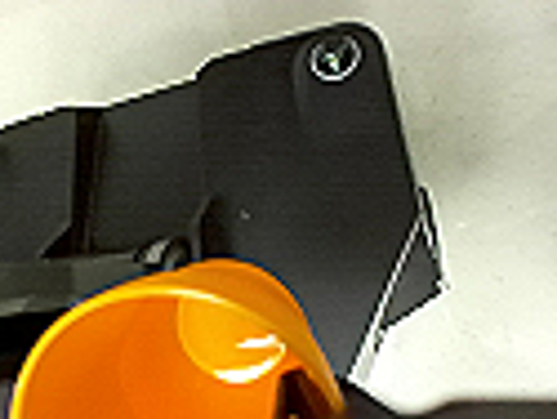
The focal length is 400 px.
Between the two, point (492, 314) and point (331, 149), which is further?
point (492, 314)

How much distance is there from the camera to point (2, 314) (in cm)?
26.3

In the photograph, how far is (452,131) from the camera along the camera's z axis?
0.698 meters

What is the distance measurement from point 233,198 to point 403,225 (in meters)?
0.181

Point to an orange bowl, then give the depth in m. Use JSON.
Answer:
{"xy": [176, 345], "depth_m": 0.171}

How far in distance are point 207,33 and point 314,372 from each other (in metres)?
0.849

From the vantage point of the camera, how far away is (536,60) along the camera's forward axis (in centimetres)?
68.9

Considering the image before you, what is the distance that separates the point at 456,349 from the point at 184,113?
54.8cm

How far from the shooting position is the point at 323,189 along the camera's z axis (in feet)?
1.419

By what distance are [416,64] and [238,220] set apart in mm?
481

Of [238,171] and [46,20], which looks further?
[46,20]

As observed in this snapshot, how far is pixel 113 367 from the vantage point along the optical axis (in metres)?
0.145

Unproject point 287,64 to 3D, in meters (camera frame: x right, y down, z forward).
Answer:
(0.010, -0.172, 0.479)

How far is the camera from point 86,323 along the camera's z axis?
4.83 inches

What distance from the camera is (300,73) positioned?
0.471m

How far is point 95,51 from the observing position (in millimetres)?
890

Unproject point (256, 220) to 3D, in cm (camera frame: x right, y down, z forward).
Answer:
(-2.5, 1.2, 43.9)
